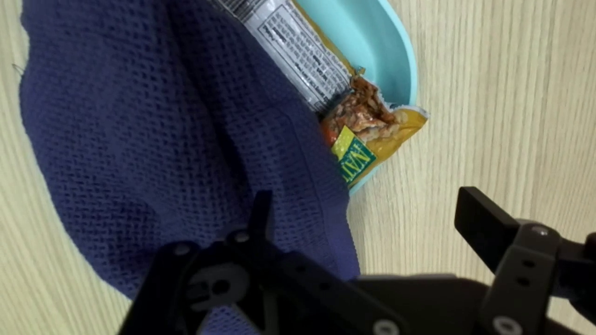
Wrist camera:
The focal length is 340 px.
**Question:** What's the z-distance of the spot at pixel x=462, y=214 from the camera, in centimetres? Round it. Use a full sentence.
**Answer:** The spot at pixel x=462, y=214 has a depth from the camera of 15 centimetres.

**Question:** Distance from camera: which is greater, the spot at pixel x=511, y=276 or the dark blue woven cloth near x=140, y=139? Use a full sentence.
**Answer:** Between the spot at pixel x=511, y=276 and the dark blue woven cloth near x=140, y=139, the more distant from the lens is the dark blue woven cloth near x=140, y=139.

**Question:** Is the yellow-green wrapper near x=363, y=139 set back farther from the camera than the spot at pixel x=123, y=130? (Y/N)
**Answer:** Y

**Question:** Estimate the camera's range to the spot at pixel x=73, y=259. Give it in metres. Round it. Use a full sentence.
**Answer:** The spot at pixel x=73, y=259 sits 0.26 metres from the camera.

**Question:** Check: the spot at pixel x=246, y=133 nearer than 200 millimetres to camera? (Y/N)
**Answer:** Y

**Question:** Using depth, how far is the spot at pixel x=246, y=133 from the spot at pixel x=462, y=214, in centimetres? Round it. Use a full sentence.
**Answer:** Going straight from the spot at pixel x=246, y=133 to the spot at pixel x=462, y=214 covers 11 centimetres.

